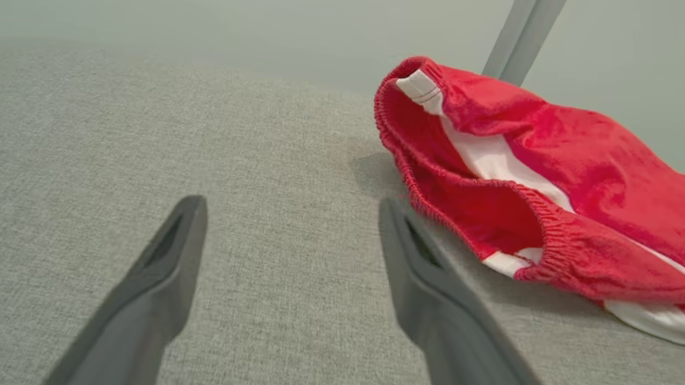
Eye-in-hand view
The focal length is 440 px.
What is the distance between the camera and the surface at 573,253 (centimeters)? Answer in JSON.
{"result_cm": 22.2}
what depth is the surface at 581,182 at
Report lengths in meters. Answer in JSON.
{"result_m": 0.266}
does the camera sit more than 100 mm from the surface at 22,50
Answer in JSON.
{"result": true}
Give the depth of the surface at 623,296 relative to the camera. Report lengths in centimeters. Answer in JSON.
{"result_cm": 23.0}
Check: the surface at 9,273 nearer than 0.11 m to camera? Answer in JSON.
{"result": false}
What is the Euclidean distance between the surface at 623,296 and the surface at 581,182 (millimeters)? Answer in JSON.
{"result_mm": 67}
